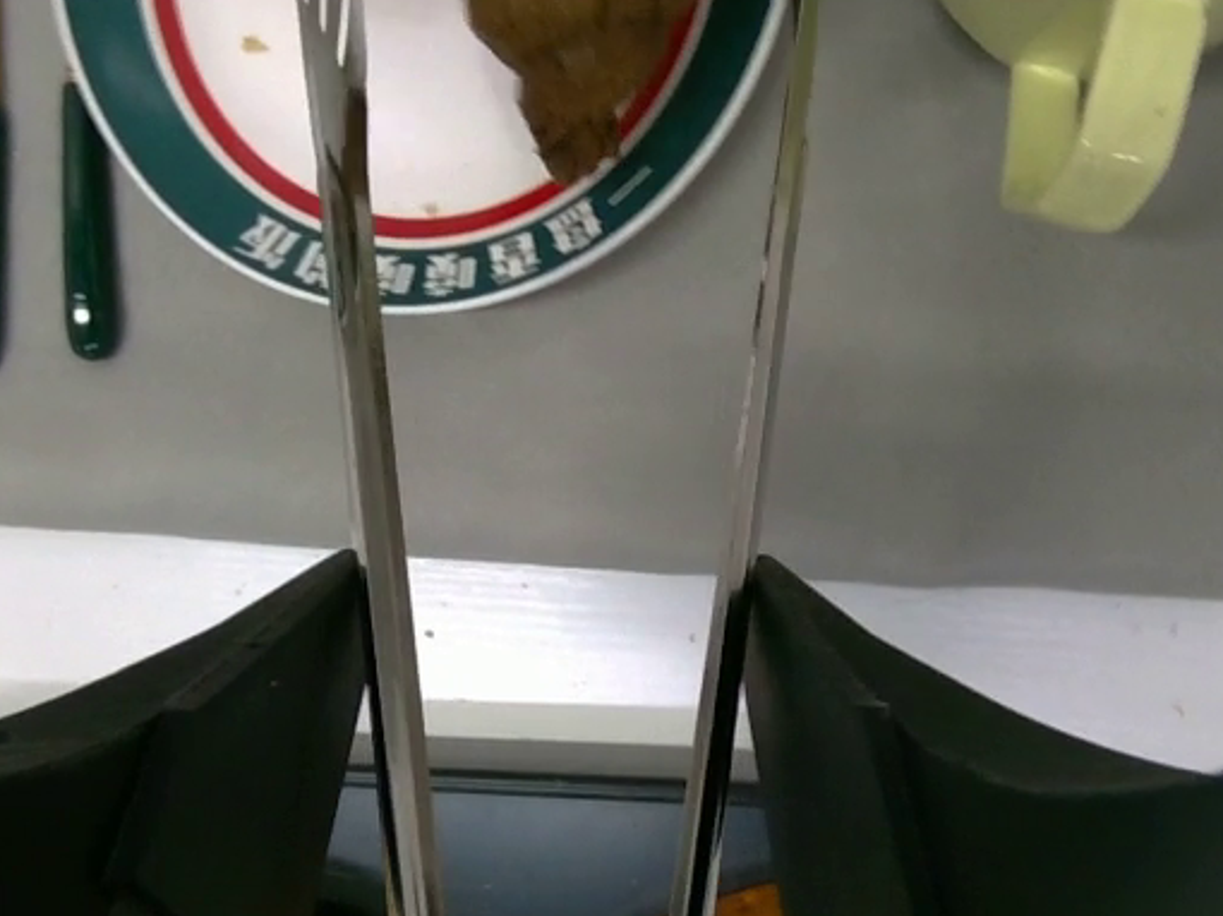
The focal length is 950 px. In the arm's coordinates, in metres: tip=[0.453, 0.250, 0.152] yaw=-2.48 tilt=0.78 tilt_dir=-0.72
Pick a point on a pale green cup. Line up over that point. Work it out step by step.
Pale green cup: pixel (1104, 13)
Spot straight below the gripper: (649, 480)
Error right in the image ≈ 0.086 m
Error up in the image ≈ 0.093 m
Image right, in the arm's axes = (cos(yaw), sin(yaw)) = (cos(-2.48), sin(-2.48)) = (-0.789, -0.614)
Image up, in the arm's axes = (-sin(yaw), cos(yaw)) = (0.614, -0.789)
Move = error right × image right + error up × image up = 0.086 × (-0.789, -0.614) + 0.093 × (0.614, -0.789) = (-0.011, -0.126) m
New position = tip + move = (0.453, 0.250) + (-0.011, -0.126) = (0.442, 0.124) m
Distance to move = √((-0.011)² + (-0.126)²) = 0.126 m
Lined up to begin with (within 0.02 m)? 0.126 ≥ 0.02, so no
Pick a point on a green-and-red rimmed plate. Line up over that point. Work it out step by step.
Green-and-red rimmed plate: pixel (176, 17)
Spot straight below the gripper: (649, 480)
Error right in the image ≈ -0.134 m
Error up in the image ≈ 0.130 m
Image right, in the arm's axes = (cos(yaw), sin(yaw)) = (cos(-2.48), sin(-2.48)) = (-0.789, -0.614)
Image up, in the arm's axes = (-sin(yaw), cos(yaw)) = (0.614, -0.789)
Move = error right × image right + error up × image up = -0.134 × (-0.789, -0.614) + 0.130 × (0.614, -0.789) = (0.186, -0.020) m
New position = tip + move = (0.453, 0.250) + (0.186, -0.020) = (0.639, 0.230) m
Distance to move = √(0.186² + (-0.020)²) = 0.187 m
Lined up to begin with (within 0.02 m)? 0.187 ≥ 0.02, so no
